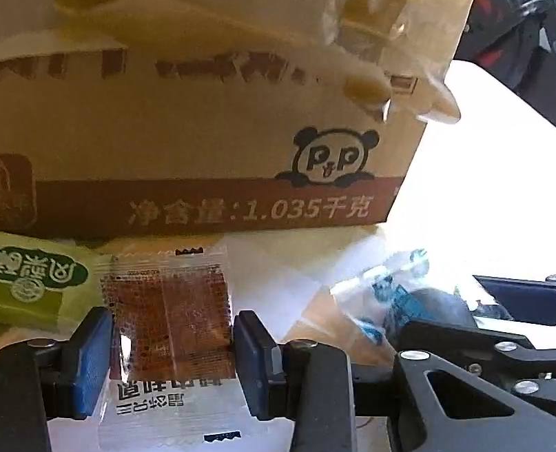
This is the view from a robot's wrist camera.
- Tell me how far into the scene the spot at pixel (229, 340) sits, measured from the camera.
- Around 15.6 centimeters
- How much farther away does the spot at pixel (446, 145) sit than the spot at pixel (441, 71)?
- Around 17.6 centimeters
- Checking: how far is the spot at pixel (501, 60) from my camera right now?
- Around 151.9 centimeters
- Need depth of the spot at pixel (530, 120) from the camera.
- Around 52.5 centimeters
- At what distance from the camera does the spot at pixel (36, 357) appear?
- Around 9.0 centimeters
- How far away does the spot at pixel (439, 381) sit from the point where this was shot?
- Around 9.5 centimeters
